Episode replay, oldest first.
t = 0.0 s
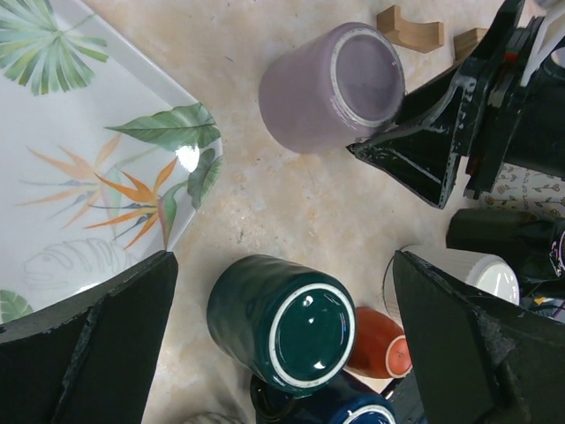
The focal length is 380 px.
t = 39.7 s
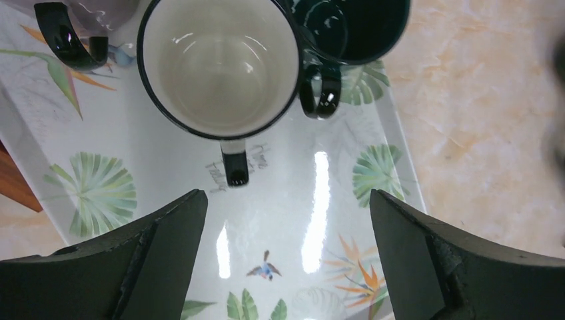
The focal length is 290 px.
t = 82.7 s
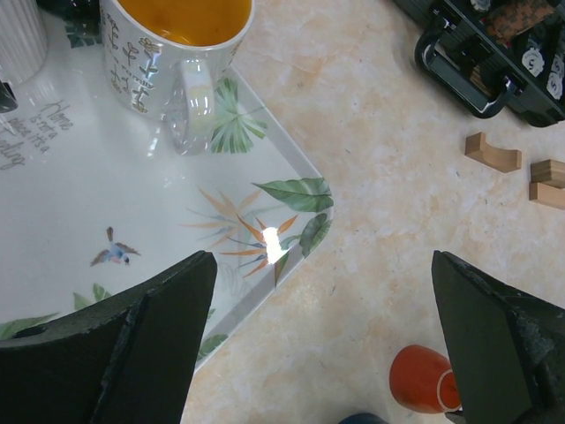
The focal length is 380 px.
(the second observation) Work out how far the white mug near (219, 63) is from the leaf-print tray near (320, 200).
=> around 15.6 centimeters
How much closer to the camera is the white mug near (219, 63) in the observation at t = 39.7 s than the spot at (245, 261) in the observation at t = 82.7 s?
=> 10.0 centimeters
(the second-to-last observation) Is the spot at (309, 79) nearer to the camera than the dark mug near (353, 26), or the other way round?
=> the spot at (309, 79)
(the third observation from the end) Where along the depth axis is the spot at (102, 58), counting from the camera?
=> around 25.9 centimeters
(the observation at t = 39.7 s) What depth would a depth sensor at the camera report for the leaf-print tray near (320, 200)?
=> around 28.5 centimeters
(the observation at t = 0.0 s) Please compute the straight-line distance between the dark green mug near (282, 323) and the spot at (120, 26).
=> around 23.4 centimeters
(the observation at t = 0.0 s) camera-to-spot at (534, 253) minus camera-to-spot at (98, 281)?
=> around 11.8 centimeters
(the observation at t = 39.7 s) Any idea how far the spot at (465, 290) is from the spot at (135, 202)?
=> around 24.7 centimeters
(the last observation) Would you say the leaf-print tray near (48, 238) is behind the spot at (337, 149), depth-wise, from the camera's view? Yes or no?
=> no
